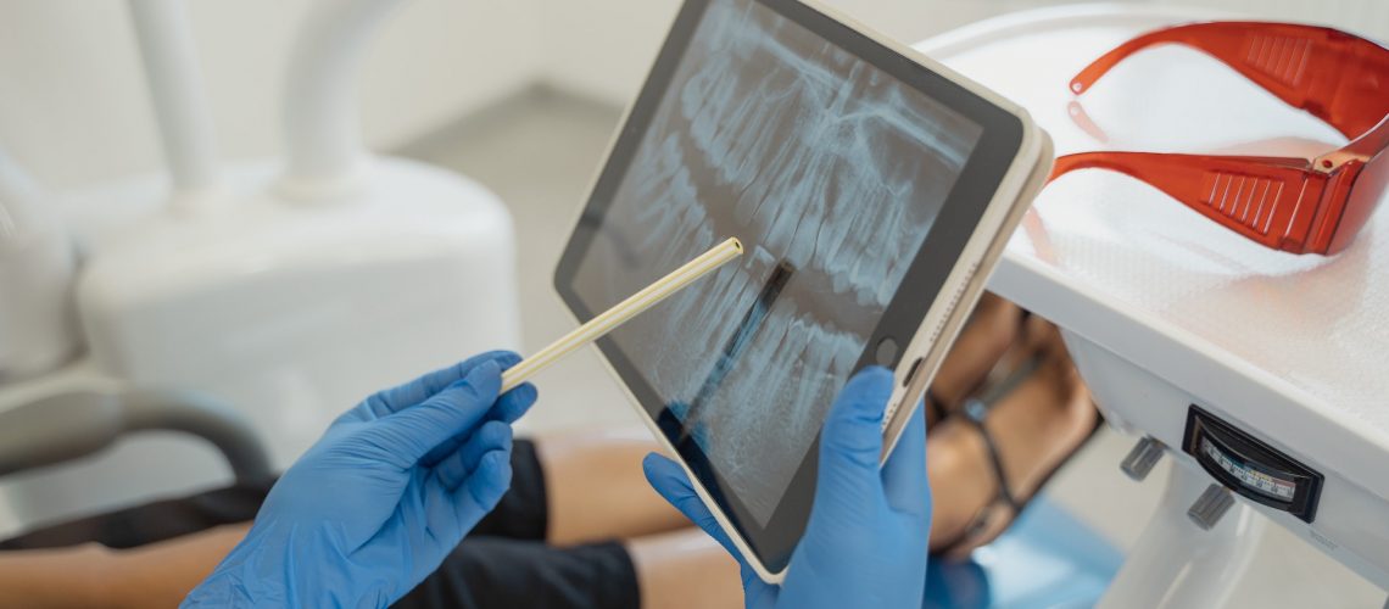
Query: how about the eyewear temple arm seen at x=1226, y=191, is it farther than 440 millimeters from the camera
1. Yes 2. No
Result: 1
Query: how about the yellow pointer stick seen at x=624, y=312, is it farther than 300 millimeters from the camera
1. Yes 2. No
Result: 1
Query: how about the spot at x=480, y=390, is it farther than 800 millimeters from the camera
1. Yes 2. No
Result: 2
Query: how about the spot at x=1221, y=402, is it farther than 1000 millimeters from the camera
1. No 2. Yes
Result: 1
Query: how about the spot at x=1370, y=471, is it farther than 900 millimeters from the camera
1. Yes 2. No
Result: 2
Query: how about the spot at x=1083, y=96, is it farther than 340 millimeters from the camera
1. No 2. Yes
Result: 2
